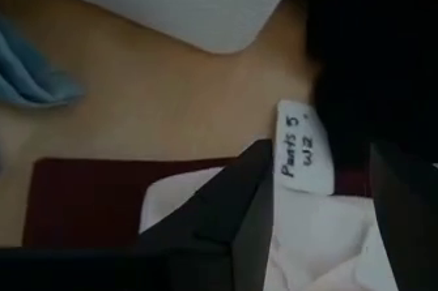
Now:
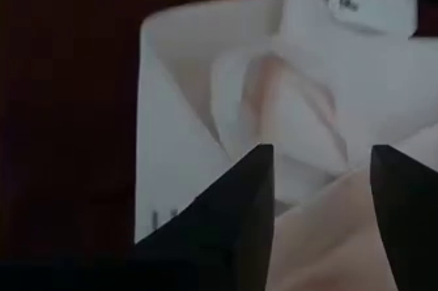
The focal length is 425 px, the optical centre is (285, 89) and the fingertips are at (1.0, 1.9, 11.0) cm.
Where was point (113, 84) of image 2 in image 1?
[114, 234]
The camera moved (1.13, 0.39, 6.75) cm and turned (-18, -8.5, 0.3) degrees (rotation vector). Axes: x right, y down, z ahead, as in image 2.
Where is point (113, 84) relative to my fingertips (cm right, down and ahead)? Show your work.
In image 1: (114, 234)
Lens distortion: small
With the camera's turn undone = (114, 234) rotated by (18, 8.5, -0.3) degrees = (191, 92)
Parallax in x = 191 - 113 = 78 px
Pixels from centre = 191 - 285 = -94 px
Depth = (focal length * move right - pixels from centre * move ahead) / parallax = (425 * 1.13 - (-94) * 6.75) / 78 = (480.25 - (-634.5)) / 78 = 1114.75 / 78 = 14.3 cm
Right of the camera = (x - centre x) * depth / focal length = (113 - 285) * 14.3 / 425 = -5.8 cm
Down from the camera = (y - centre y) * depth / focal length = (84 - 89) * 14.3 / 425 = -0.2 cm
Offset = (right, down, depth) - fingertips = (-5.8, -0.2, 14.3) - (1.0, 1.9, 11.0) = (-6.8, -2.1, 3.3) cm
Would the fingertips close on that exact spot? no
